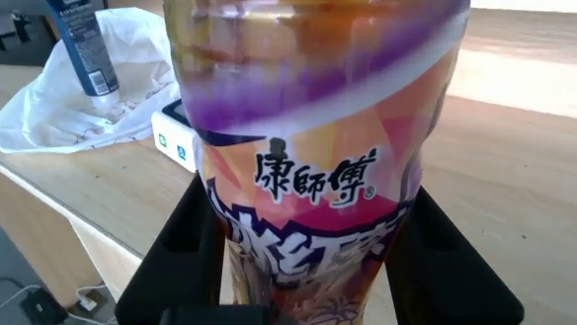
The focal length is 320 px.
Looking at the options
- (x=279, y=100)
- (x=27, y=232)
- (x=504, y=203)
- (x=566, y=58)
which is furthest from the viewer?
(x=27, y=232)

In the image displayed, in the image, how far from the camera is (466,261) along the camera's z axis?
0.078 metres

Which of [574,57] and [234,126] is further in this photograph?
[574,57]

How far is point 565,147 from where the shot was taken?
0.430 meters

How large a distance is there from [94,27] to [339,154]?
610 mm

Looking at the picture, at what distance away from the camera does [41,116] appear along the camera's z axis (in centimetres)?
50.0

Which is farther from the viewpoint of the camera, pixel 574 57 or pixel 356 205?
pixel 574 57

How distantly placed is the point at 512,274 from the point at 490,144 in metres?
0.218

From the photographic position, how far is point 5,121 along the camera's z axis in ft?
1.546

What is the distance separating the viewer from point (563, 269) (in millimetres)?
289

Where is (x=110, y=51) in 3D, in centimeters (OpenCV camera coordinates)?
(-33.3, -20.7, 58.9)

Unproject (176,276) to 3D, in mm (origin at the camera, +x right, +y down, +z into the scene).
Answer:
(-26, 26, 73)

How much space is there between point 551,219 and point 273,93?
0.394 meters

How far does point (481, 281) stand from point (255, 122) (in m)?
0.061

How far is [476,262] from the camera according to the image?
0.078m

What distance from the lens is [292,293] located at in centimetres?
9.0

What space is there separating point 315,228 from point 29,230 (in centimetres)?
134.7

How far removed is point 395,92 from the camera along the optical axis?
62 millimetres

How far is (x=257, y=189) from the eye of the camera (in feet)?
0.238

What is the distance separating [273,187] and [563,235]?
1.223ft

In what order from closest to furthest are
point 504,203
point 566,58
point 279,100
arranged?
point 279,100 < point 504,203 < point 566,58

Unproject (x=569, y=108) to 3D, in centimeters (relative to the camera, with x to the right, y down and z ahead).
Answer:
(39.1, -7.6, 46.0)

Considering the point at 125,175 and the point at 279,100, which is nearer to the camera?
the point at 279,100
